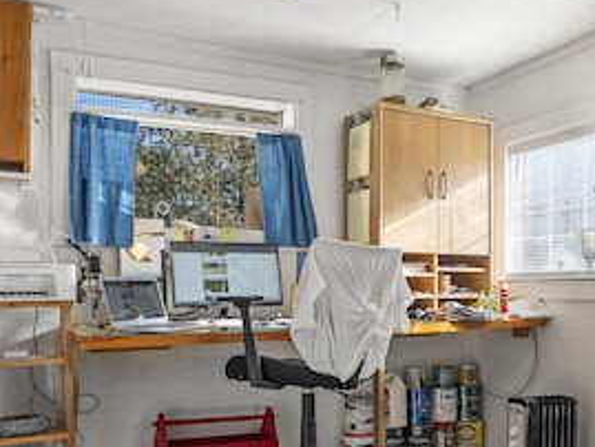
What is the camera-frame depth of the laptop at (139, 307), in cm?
285.5
